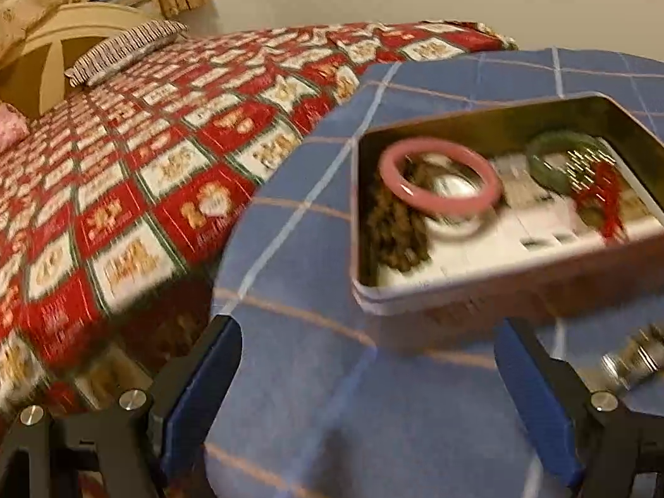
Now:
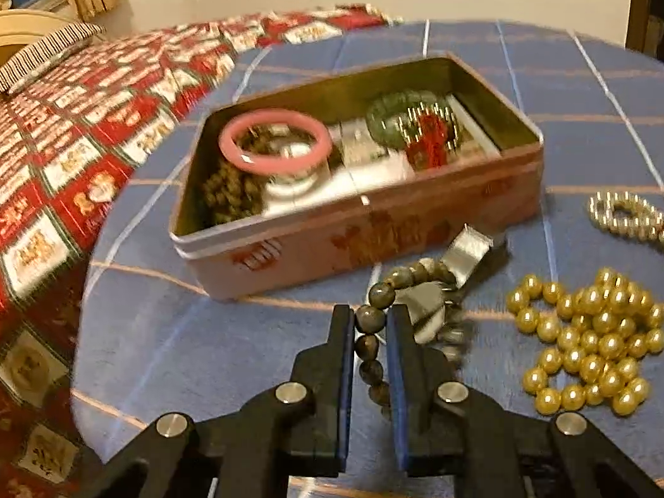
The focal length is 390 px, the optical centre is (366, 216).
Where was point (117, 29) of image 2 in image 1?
[202, 28]
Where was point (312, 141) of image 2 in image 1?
[476, 178]
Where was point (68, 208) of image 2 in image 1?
[174, 219]
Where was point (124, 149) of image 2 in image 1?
[238, 159]
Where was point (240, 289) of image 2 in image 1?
[416, 342]
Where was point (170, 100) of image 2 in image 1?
[287, 110]
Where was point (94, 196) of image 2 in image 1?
[206, 209]
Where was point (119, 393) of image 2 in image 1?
[280, 457]
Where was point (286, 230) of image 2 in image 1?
[494, 291]
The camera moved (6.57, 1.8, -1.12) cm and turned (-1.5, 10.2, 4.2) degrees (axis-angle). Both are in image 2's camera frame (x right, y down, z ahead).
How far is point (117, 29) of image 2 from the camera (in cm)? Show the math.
Same point in image 1: (202, 28)
Lens distortion: too large to triangulate
Depth by eye: about 179.3 cm
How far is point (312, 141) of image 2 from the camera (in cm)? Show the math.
Same point in image 1: (476, 178)
Lens distortion: small
Corrected for the turn = (476, 178) rotated by (1.5, -10.2, -4.2) degrees = (401, 164)
Shift in x = 401 - 312 = 89 px
Pixels from centre = 401 - 366 = 35 px
Depth = (focal length * move right - pixels from centre * move ahead) / shift = (390 * 6.57 - 35 * (-1.12)) / 89 = (2562.3 - (-39.2)) / 89 = 2601.5 / 89 = 29.2 cm
